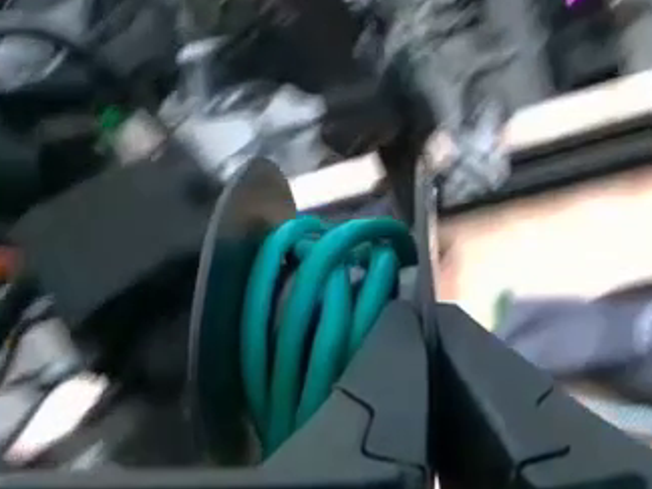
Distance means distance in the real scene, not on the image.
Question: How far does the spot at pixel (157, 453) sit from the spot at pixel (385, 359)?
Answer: 14.7 cm

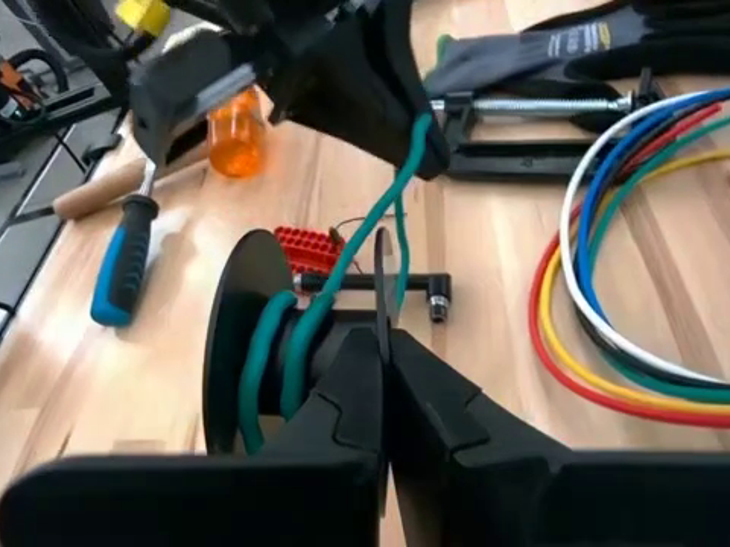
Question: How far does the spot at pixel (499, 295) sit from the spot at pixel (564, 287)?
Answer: 3.5 cm

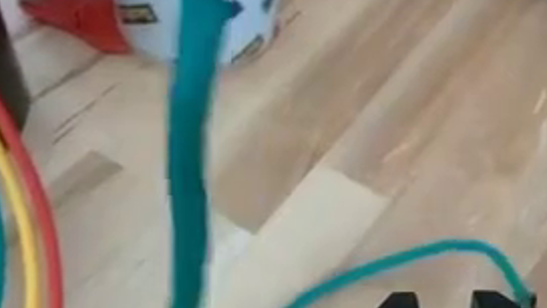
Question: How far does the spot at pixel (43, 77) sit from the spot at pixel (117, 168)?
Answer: 7.1 cm

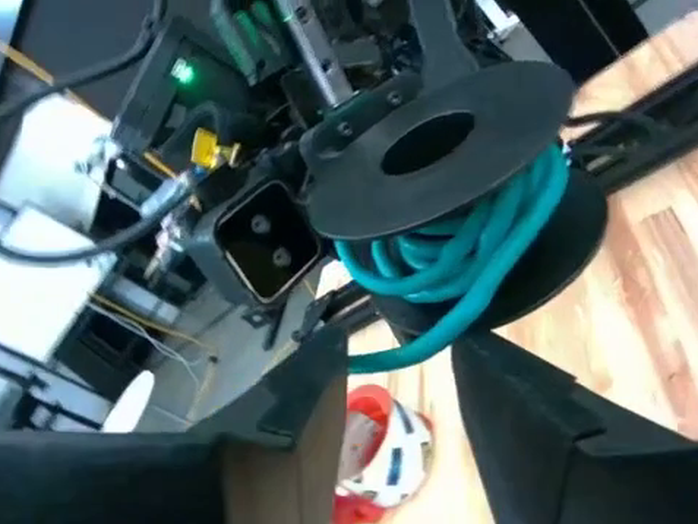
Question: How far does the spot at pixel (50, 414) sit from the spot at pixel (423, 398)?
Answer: 341.6 cm

